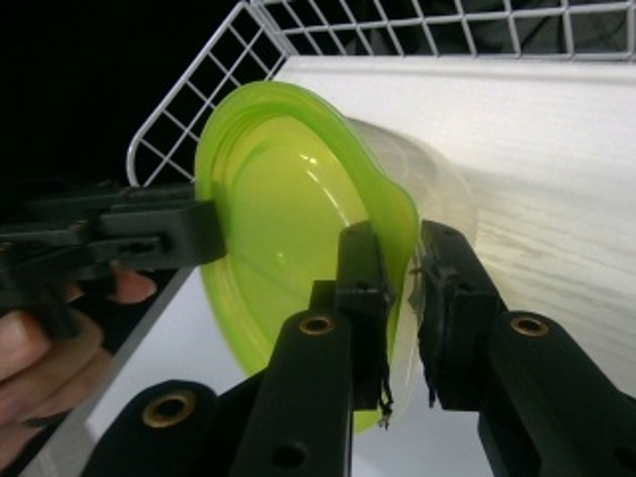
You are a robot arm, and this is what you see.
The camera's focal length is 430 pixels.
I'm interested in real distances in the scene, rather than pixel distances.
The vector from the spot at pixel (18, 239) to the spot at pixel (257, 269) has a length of 0.086 metres.
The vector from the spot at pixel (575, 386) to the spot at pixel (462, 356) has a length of 0.024 metres.
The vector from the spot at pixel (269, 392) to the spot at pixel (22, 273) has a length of 0.135 metres.
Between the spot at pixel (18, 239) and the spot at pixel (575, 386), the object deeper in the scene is the spot at pixel (18, 239).
